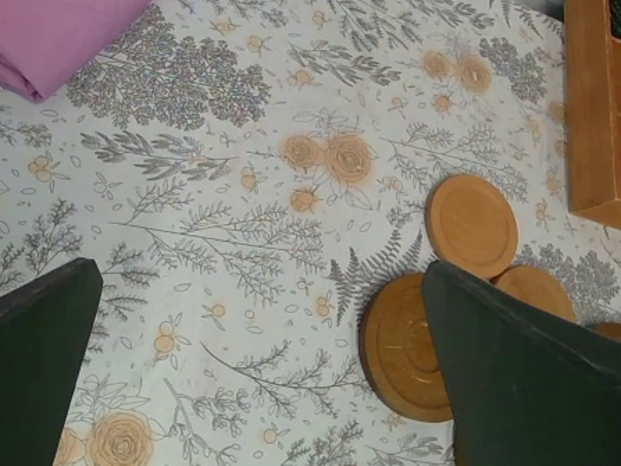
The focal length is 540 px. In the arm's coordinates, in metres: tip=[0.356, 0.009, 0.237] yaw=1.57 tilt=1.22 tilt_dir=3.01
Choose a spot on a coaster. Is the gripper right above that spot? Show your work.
Coaster: pixel (471, 223)
Spot straight below the gripper: (149, 334)
Offset right in the picture ~ 0.258 m
Offset up in the picture ~ 0.097 m
Picture right, in the arm's axes = (cos(yaw), sin(yaw)) = (cos(1.57), sin(1.57)) = (0.001, 1.000)
Picture up, in the arm's axes = (-sin(yaw), cos(yaw)) = (-1.000, 0.001)
Move = offset right * picture right + offset up * picture up = 0.258 * (0.001, 1.000) + 0.097 * (-1.000, 0.001) = (-0.097, 0.258) m
Goal = tip + move = (0.356, 0.009) + (-0.097, 0.258) = (0.259, 0.267) m
Length of the move = sqrt((-0.097)**2 + 0.258**2) = 0.276 m
Lined up (within 0.02 m)? 0.276 >= 0.02, so no
